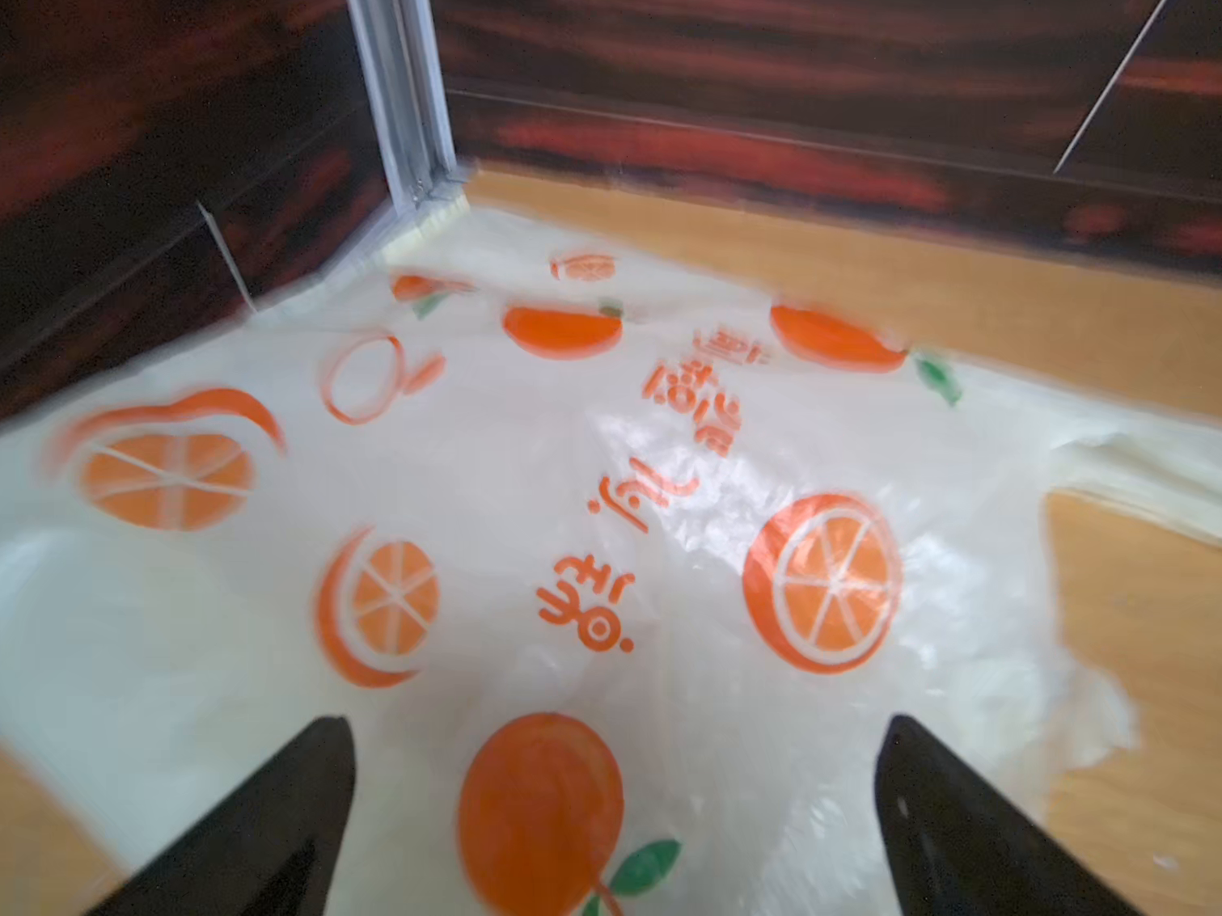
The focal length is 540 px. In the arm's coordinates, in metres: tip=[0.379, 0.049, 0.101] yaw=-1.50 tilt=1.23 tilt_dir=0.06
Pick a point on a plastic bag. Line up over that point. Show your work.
Plastic bag: pixel (548, 506)
Going straight down, the gripper lands at: (593, 839)
Gap right in the picture ≈ -0.016 m
Gap up in the picture ≈ 0.084 m
Picture right, in the arm's axes = (cos(yaw), sin(yaw)) = (cos(-1.50), sin(-1.50)) = (0.071, -0.997)
Picture up, in the arm's axes = (-sin(yaw), cos(yaw)) = (0.997, 0.071)
Move = gap right · picture right + gap up · picture up = -0.016 · (0.071, -0.997) + 0.084 · (0.997, 0.071) = (0.083, 0.022) m
New position = tip + move = (0.379, 0.049) + (0.083, 0.022) = (0.462, 0.071) m
Distance to move = √(0.083² + 0.022²) = 0.086 m
Already lined up (within 0.02 m)? 0.086 ≥ 0.02, so no
